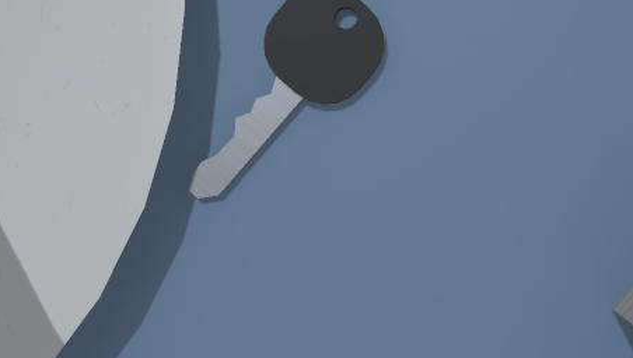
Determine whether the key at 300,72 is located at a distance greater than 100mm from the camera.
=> Yes
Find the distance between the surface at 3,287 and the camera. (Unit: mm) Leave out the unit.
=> 180
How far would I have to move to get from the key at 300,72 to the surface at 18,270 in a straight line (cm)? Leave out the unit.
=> 6.0
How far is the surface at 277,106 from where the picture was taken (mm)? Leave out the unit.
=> 186
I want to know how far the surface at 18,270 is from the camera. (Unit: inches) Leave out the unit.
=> 7.1
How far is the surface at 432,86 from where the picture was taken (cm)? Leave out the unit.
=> 18.6
